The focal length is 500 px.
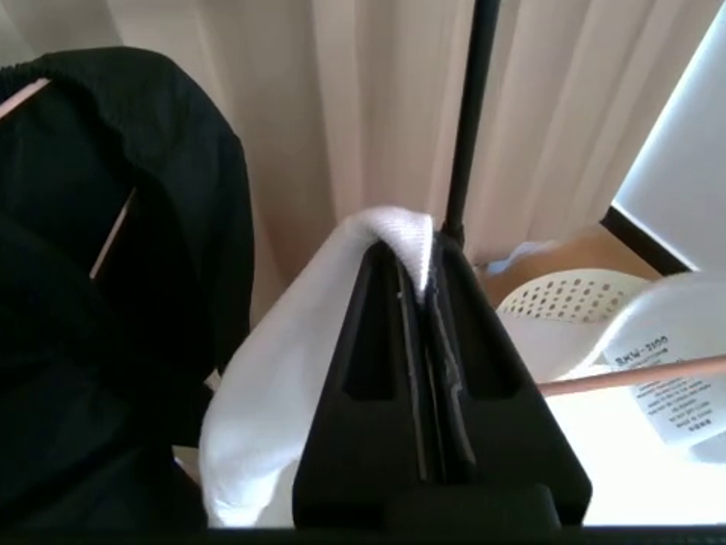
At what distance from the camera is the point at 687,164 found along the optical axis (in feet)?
4.21

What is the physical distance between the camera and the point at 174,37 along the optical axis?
57.0cm

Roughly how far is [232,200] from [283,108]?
0.873ft

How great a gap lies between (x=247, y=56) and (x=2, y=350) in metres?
0.48

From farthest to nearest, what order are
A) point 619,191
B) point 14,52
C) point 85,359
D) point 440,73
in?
point 619,191
point 440,73
point 14,52
point 85,359

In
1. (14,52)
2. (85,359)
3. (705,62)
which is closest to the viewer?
(85,359)

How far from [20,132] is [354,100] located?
1.694 ft

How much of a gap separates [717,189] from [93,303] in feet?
4.87

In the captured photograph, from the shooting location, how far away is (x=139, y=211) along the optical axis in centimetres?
38.5

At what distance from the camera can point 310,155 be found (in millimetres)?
778

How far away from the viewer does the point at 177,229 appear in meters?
0.38

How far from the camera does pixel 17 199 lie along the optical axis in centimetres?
30.6

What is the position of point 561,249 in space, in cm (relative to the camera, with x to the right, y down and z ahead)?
(63.0, -7.3, 152.7)

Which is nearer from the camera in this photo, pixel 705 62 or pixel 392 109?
pixel 392 109

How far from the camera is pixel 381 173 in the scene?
2.866ft

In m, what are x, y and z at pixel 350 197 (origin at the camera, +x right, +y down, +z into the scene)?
(-0.022, -0.134, 0.884)

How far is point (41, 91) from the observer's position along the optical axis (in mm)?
294

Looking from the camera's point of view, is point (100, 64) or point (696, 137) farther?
point (696, 137)

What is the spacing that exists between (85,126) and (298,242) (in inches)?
22.97

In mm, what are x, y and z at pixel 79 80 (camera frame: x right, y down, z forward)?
(-170, -115, 295)

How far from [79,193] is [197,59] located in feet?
1.06

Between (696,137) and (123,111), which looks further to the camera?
(696,137)

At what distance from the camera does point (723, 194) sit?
4.107ft
